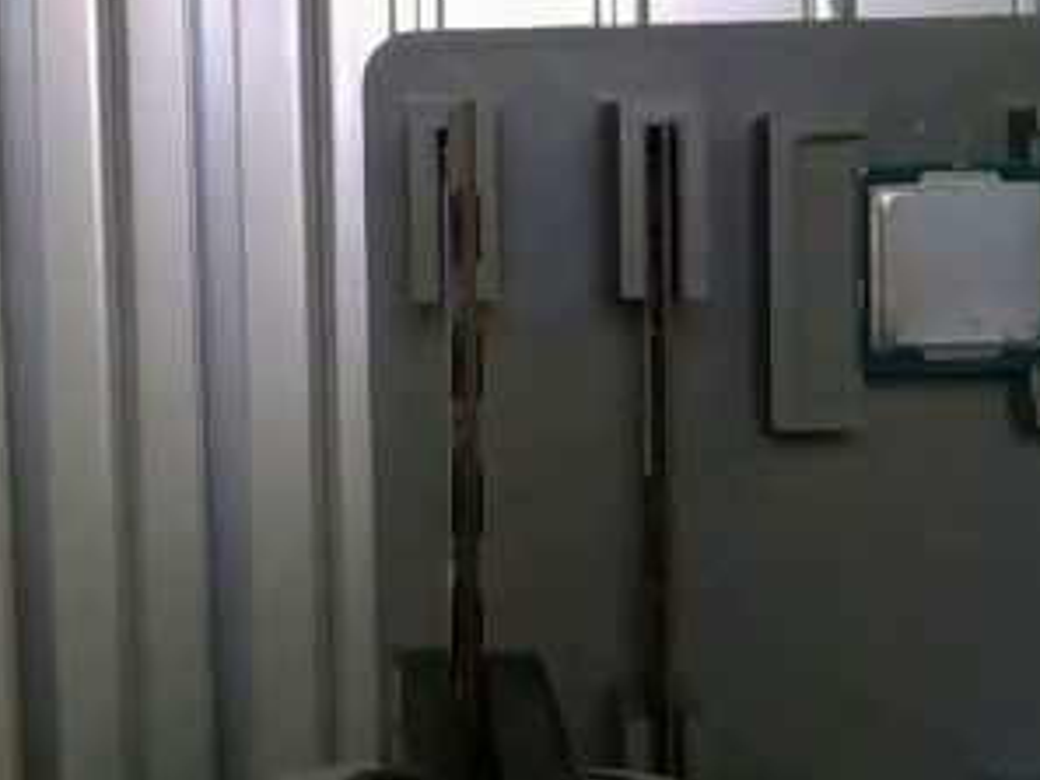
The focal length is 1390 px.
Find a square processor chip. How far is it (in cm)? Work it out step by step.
Location: (961, 236)
Opposite edges: (961, 166), (961, 372)
Span in pixels = 372 - 166 = 206 px
True span ≈ 3.7 cm
Distance = focal length * true span / span in pixels = 1390 * 3.7 / 206 = 25.0 cm
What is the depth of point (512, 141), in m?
0.257
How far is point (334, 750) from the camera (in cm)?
27.1
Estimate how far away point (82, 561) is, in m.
0.272
